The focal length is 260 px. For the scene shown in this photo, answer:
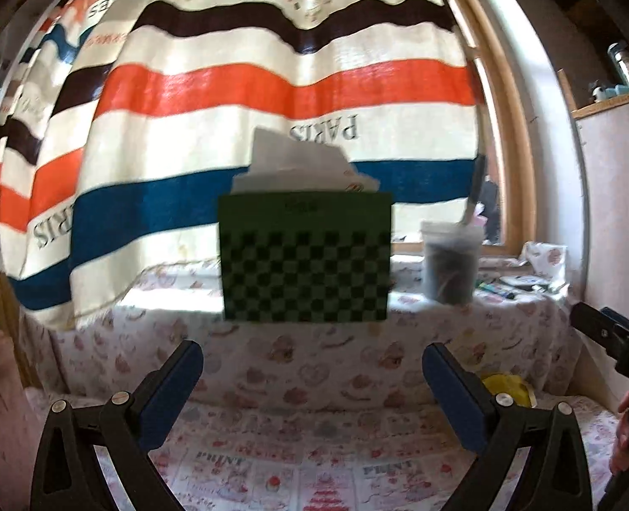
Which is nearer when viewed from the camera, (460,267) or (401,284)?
(460,267)

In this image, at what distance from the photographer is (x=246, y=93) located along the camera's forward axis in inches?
10.71

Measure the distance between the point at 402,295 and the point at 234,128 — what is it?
304mm

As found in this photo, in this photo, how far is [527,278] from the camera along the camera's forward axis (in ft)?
1.128

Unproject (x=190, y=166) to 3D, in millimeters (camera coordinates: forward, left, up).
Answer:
(261, 141, 104)

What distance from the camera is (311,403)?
11.63 inches

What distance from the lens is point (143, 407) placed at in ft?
0.182

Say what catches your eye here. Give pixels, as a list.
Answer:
- yellow-lined jewelry box (507, 389)

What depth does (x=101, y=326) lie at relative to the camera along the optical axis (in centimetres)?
28.1

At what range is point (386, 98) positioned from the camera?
0.287m

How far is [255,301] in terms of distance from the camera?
0.254 metres

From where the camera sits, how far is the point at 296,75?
1.151 feet

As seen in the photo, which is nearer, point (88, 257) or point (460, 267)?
point (88, 257)

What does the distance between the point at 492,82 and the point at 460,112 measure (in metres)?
0.339

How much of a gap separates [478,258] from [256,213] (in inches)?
11.16

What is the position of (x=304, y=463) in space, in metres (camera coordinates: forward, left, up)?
(0.204, 0.010, -0.213)

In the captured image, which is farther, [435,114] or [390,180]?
[390,180]

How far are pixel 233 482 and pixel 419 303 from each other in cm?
29.4
